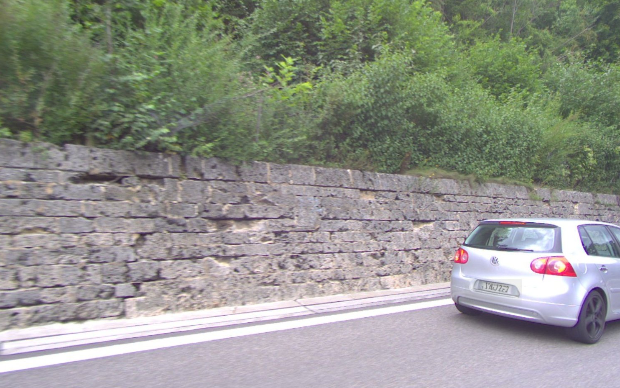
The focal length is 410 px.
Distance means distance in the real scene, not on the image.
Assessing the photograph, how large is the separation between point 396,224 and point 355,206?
1.10 m

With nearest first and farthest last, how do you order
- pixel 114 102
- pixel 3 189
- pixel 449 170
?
pixel 3 189, pixel 114 102, pixel 449 170

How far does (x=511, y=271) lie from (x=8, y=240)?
6.01 meters

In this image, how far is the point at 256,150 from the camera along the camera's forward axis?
708cm

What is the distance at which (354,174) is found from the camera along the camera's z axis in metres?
8.29

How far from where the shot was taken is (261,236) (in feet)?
22.0

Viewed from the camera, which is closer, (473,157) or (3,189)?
(3,189)

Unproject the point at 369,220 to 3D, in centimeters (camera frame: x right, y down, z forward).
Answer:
(116, 51, 817)

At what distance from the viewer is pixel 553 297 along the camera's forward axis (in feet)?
15.9

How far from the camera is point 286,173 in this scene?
23.8 ft

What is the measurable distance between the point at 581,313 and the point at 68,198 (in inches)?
253

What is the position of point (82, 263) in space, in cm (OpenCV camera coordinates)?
(-294, 86, 506)

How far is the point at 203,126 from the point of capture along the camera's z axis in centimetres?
660

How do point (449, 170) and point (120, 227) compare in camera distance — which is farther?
point (449, 170)

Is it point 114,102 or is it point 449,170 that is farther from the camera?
point 449,170

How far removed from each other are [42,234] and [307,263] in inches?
159

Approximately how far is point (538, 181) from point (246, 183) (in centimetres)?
1017

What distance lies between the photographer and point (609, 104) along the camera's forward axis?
15947 millimetres

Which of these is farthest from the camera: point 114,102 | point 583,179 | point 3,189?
point 583,179

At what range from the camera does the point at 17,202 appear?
4.80m

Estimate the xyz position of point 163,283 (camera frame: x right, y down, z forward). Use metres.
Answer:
(-2.05, 1.20, 5.56)

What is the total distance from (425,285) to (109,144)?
471cm

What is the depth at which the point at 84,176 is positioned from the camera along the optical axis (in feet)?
17.8
